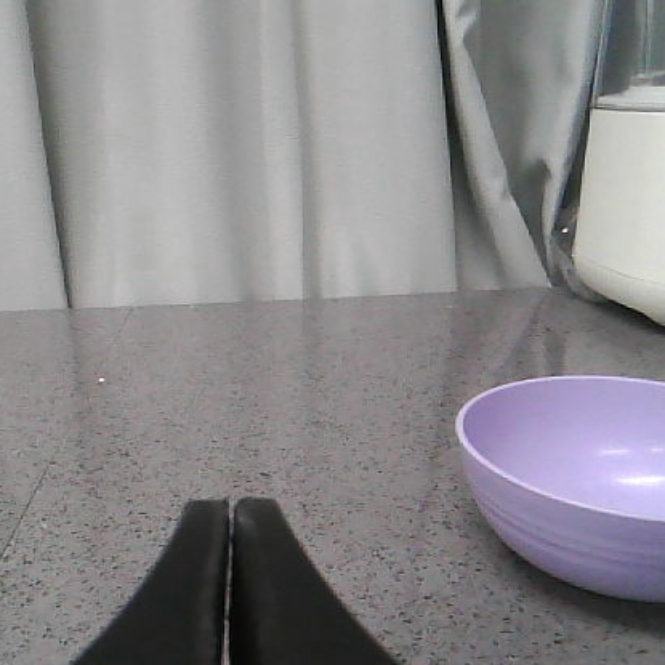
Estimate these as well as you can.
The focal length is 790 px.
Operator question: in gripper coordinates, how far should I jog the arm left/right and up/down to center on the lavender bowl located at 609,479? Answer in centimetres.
right 17.6, then down 11.2
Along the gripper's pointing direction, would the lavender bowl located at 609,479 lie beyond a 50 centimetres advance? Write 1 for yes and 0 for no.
0
